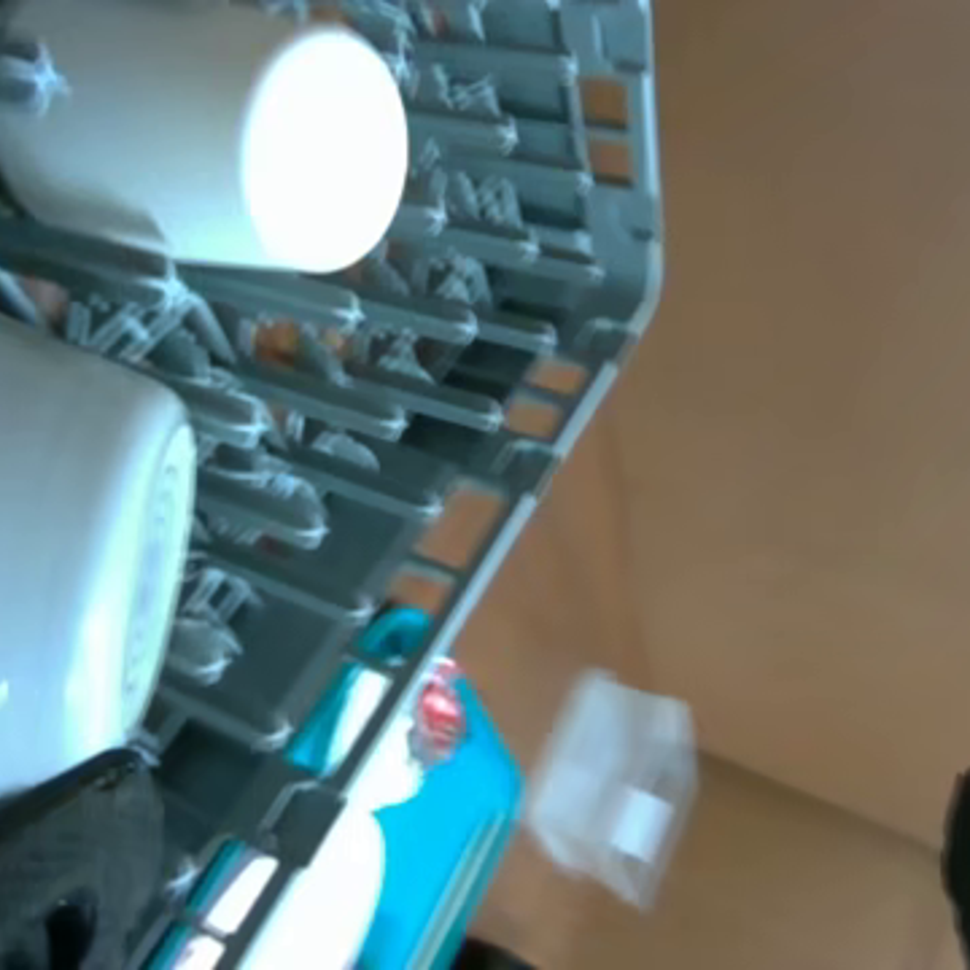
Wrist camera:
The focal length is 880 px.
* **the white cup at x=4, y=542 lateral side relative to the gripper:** Left
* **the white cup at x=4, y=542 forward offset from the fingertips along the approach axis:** 8.7 cm
